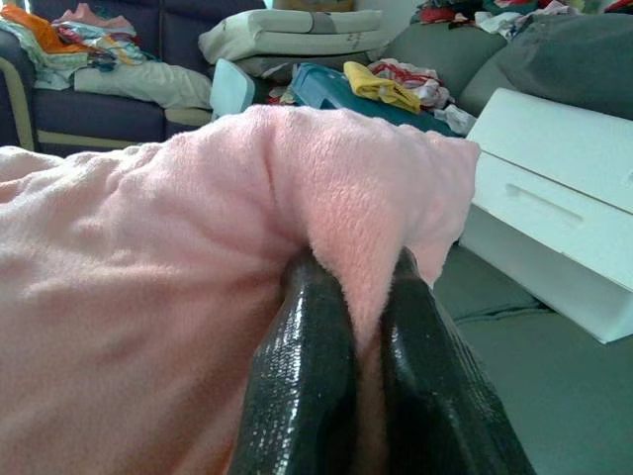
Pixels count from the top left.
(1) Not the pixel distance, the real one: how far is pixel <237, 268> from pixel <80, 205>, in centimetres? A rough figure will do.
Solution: Close to 5 cm.
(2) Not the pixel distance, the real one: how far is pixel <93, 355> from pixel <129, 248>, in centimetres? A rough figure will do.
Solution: Close to 3 cm.
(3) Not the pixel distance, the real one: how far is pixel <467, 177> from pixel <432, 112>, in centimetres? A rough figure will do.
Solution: Close to 104 cm.
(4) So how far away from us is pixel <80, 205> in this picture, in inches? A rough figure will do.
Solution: Around 4 in.
